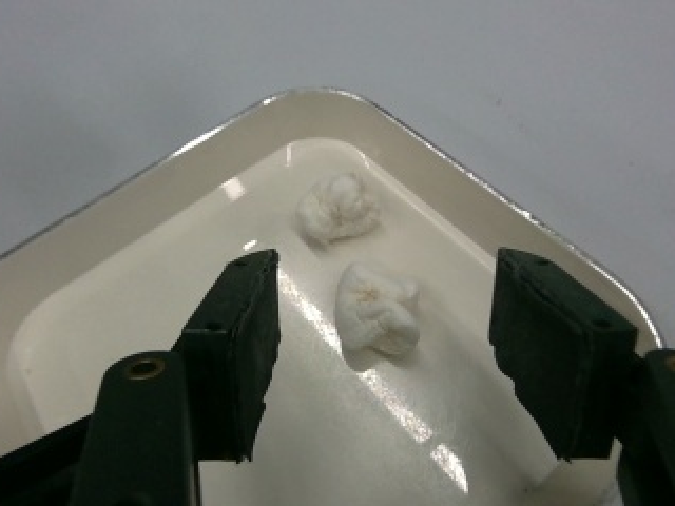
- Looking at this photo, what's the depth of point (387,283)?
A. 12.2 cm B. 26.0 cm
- A.
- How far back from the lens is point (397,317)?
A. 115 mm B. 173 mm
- A.
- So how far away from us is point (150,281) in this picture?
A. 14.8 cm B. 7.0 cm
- A.
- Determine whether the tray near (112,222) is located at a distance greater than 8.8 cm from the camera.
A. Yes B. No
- A.
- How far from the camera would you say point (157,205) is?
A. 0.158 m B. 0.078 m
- A.
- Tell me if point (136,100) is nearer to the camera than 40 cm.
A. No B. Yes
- B.
